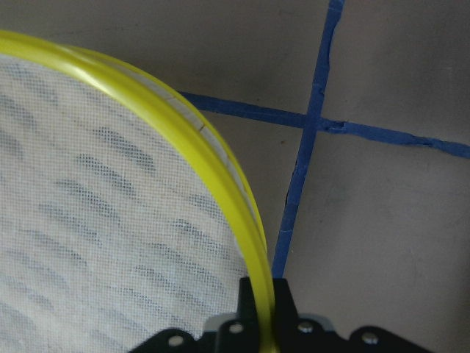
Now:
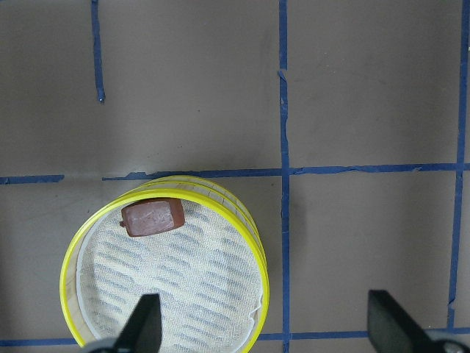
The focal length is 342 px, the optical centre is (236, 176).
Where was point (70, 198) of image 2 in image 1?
out of view
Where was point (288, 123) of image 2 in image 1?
[338, 30]
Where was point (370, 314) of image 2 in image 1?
on the gripper
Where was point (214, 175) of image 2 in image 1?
hidden
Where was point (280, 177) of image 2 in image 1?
[299, 131]
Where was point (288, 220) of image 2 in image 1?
[295, 212]
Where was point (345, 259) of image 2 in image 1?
[374, 293]
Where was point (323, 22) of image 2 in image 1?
out of view
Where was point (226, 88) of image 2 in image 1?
out of view
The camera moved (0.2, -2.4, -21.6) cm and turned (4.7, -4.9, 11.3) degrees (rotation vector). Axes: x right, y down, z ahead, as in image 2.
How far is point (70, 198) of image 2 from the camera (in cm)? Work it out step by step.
In image 1: out of view, so can't triangulate
Depth: about 46.7 cm
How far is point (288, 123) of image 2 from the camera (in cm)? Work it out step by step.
In image 1: (338, 30)
Lens distortion: small
With the camera's turn undone = (338, 30) rotated by (-4.7, 4.9, -11.3) degrees = (339, 39)
Disparity in y = 39 - 123 = -84 px
Pixels from centre = 39 - 176 = -137 px
Depth = (focal length * move down - pixels from centre * move ahead) / disparity = (342 * (-2.4) - (-137) * (-21.6)) / (-84) = (-820.8 - 2959.2) / (-84) = -3780 / (-84) = 45.0 cm
